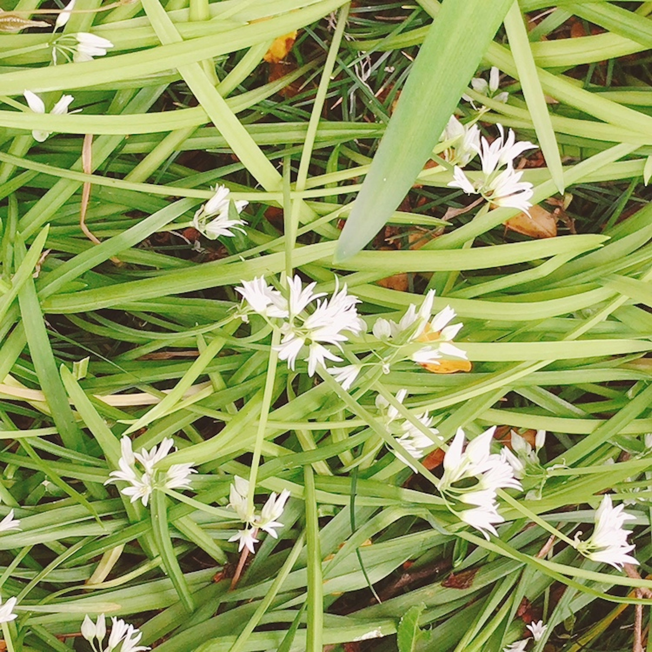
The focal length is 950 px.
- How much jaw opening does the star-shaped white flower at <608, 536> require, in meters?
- About 0.029 m
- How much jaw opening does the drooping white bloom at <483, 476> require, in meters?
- About 0.031 m
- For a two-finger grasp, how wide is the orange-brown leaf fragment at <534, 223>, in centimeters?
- About 1.5 cm
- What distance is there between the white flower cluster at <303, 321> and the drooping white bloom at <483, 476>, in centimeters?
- About 9.8 cm
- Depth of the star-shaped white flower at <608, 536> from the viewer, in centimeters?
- About 40.0 cm
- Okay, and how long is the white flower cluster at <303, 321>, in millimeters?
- About 48 mm
